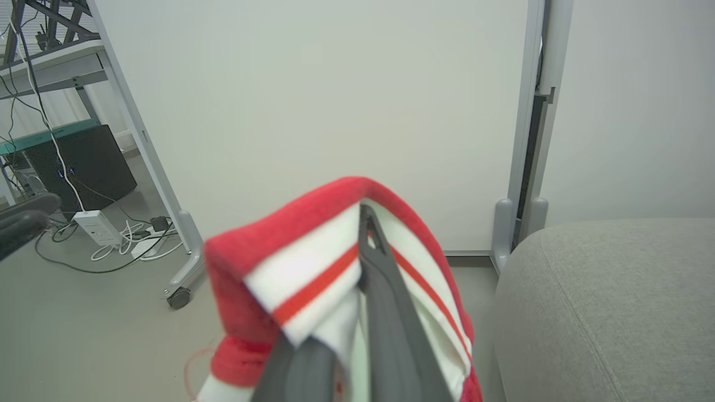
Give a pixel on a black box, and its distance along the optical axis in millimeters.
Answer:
(79, 162), 1523 millimeters

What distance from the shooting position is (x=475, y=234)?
745 millimetres

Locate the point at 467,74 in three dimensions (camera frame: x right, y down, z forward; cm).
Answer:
(23.6, -26.0, 56.3)

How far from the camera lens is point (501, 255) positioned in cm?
73.6

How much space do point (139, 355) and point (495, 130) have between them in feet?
3.450

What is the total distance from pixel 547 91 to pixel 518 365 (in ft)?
1.717

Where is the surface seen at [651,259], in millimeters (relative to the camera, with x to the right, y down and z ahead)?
(346, 71, 297)

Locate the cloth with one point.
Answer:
(313,262)

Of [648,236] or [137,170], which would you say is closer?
[648,236]

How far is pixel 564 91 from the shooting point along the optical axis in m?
0.545

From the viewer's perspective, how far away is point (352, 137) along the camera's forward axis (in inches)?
26.26

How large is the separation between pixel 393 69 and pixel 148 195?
1.891 m

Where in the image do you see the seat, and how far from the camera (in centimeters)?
[603,301], 27.3 centimeters

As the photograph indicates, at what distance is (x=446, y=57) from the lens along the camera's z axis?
0.555 meters

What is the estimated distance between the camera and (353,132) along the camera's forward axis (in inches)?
26.02

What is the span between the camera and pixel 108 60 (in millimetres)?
693

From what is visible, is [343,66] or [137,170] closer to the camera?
[343,66]

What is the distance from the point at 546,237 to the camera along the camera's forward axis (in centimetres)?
39.9

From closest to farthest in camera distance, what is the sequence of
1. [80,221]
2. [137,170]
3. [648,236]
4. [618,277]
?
1. [618,277]
2. [648,236]
3. [80,221]
4. [137,170]

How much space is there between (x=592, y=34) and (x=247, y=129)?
772 millimetres
